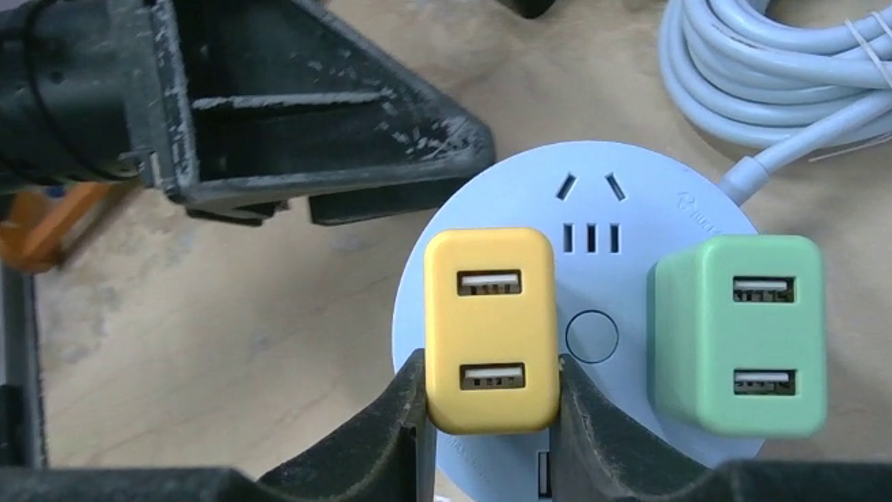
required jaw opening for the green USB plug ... 37 millimetres
